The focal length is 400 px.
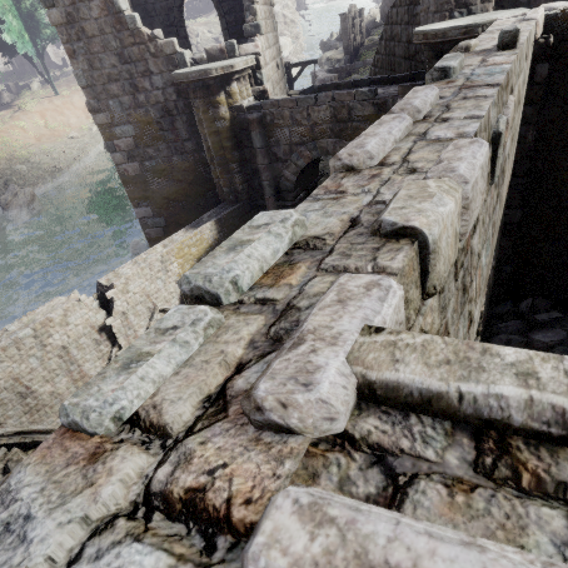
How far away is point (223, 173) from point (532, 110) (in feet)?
28.8

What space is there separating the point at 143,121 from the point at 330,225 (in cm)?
1410

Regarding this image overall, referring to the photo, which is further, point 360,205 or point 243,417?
point 360,205

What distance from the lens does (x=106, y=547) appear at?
0.79 meters

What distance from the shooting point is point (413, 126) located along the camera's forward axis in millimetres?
2943

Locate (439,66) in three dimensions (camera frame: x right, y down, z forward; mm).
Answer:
(1588, -2183, 4131)

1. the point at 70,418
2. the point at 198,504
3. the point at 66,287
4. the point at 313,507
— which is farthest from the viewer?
the point at 66,287

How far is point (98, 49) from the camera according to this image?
512 inches

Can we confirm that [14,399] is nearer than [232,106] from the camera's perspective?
Yes

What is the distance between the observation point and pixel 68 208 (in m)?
32.3

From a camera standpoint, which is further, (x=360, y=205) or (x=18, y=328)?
(x=18, y=328)

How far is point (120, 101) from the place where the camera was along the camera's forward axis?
45.2ft

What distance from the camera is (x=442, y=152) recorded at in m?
2.36

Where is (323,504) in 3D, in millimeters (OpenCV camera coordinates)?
(74, 407, 711)

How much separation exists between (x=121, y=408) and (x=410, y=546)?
0.81 metres

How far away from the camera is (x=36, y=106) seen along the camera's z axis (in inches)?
1796

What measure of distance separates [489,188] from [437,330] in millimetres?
2032

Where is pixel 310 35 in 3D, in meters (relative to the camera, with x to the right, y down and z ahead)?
(5.20, -45.63, 76.68)

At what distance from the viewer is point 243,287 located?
5.07 feet

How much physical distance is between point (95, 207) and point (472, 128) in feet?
110

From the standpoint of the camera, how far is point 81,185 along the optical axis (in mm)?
35196

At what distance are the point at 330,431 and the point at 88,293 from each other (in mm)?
22387

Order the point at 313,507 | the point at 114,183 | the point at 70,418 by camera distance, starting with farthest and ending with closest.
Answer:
1. the point at 114,183
2. the point at 70,418
3. the point at 313,507
